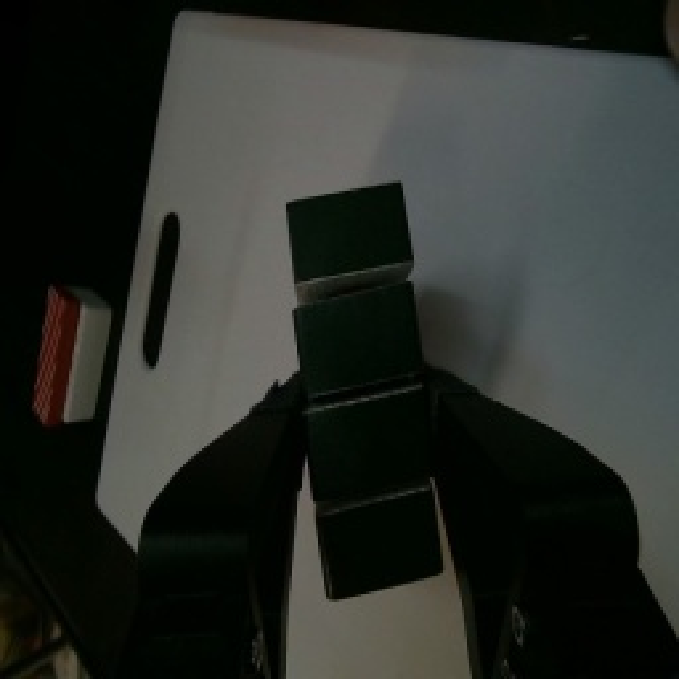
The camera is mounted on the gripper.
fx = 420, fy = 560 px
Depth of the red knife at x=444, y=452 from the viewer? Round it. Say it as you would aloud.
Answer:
not in frame
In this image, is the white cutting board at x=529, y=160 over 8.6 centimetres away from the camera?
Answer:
yep
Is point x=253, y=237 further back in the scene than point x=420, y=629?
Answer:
yep
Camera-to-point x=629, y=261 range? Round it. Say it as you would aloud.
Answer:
fifteen centimetres
